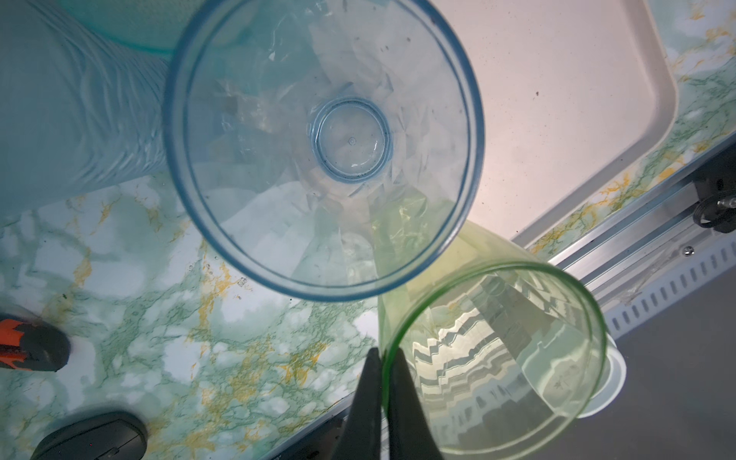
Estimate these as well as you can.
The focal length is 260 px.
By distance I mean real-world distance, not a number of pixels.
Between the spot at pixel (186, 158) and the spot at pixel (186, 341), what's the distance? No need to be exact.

Roughly 0.25 m in a straight line.

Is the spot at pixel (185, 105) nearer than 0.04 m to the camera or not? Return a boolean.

false

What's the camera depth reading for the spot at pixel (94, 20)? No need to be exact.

It's about 0.08 m away.

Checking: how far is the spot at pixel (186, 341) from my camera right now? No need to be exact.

That's 0.24 m.

